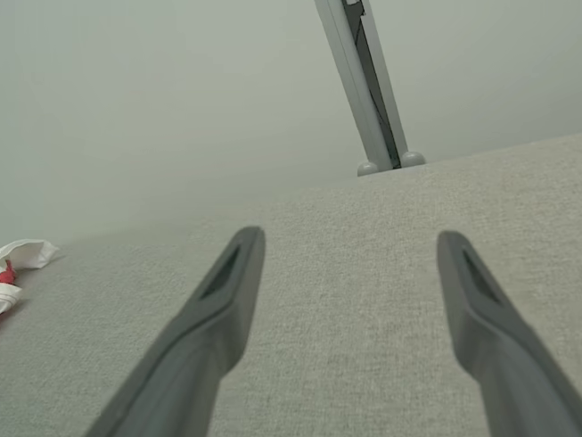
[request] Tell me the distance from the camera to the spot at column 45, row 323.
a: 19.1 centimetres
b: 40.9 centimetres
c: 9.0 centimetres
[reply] b
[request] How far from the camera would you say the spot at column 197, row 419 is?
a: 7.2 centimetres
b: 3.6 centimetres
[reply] a
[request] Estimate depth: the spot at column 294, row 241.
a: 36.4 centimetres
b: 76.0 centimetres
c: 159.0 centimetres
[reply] a
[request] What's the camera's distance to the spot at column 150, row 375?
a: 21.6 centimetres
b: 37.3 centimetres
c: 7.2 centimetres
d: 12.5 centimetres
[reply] c
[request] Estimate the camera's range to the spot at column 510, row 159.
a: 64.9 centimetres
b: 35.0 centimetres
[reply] b
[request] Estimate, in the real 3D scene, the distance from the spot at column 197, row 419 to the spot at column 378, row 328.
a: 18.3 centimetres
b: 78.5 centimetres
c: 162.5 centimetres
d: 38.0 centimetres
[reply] a
